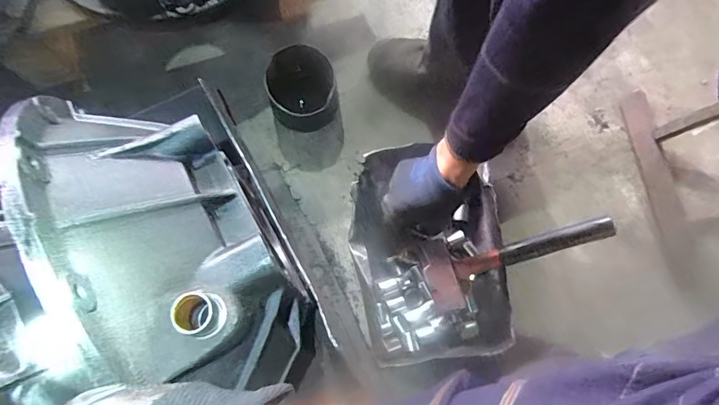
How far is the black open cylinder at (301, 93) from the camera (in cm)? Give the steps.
Edges: (301, 43), (301, 132)
Physical span ≈ 14.5 cm
Apparent span = 132 - 43 = 89 px
Focal length ≈ 440 px
Distance from the camera = focal length × physical span / apparent span = 440 × 14.5 / 89 = 71.7 cm
